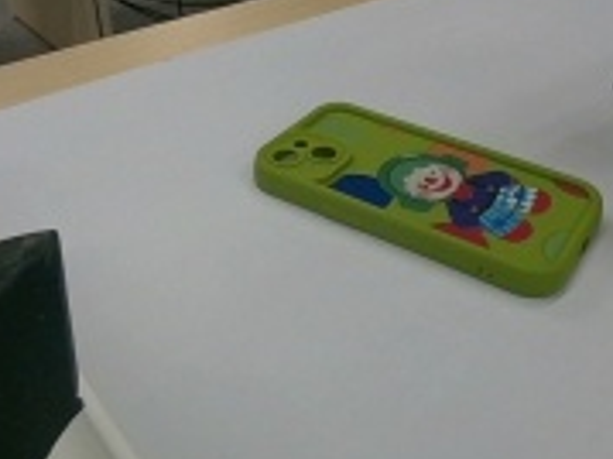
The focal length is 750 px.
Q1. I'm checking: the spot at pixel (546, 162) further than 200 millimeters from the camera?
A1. Yes

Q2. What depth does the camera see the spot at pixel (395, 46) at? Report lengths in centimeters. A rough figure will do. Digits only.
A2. 49

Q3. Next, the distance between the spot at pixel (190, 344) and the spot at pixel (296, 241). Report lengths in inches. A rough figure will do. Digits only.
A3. 3

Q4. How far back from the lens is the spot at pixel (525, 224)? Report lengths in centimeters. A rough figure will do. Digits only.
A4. 31

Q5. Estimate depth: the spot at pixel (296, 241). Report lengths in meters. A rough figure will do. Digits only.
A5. 0.32

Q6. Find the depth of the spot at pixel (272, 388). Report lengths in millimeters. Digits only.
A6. 258

